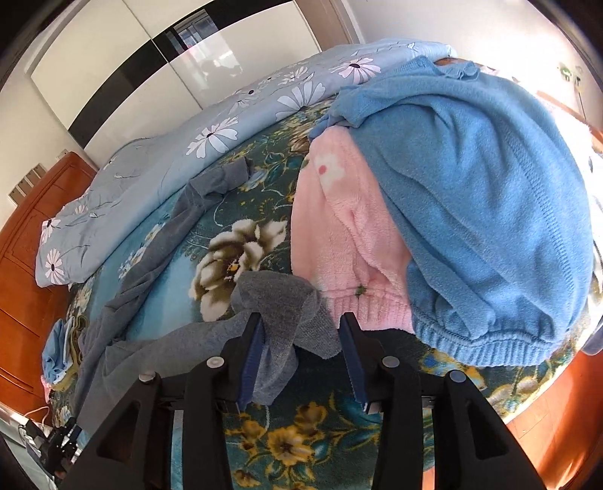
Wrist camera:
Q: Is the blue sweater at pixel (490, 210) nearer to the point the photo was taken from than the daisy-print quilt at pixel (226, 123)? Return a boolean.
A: True
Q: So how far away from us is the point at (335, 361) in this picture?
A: About 0.184 metres
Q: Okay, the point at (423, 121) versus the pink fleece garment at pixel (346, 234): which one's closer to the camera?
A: The point at (423, 121)
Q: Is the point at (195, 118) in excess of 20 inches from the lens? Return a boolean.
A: True
